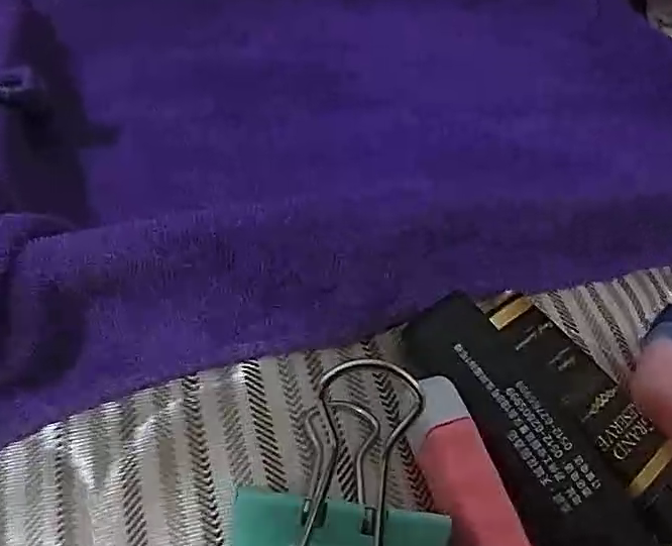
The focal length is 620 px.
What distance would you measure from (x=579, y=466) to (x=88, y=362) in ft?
0.378

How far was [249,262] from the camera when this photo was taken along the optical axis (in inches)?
5.33

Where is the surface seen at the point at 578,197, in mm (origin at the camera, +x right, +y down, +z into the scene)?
(66, -22, 159)

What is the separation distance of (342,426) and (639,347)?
0.328 ft

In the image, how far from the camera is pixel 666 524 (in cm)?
12.6

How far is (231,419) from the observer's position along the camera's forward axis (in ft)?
0.456

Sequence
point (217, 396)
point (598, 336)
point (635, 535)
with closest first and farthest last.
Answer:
point (635, 535), point (217, 396), point (598, 336)

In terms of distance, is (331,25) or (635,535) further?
(331,25)

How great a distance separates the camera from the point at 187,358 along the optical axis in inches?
5.62

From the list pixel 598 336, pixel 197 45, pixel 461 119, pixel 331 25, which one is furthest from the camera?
pixel 331 25

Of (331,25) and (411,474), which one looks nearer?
(411,474)

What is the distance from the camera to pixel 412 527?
0.107 meters

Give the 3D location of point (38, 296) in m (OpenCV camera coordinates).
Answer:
(-0.060, 0.003, 0.117)

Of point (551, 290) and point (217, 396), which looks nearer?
point (217, 396)

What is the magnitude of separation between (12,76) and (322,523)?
0.155 meters

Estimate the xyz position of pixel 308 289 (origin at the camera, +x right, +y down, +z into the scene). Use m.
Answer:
(-0.006, 0.004, 0.145)

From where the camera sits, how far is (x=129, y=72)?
23.8 cm

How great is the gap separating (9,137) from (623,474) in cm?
18.1

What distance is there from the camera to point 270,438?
0.137m

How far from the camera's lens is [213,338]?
14.3cm

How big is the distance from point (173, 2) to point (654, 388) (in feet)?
0.826

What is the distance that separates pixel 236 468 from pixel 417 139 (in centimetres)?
14.2

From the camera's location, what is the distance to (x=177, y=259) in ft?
0.421
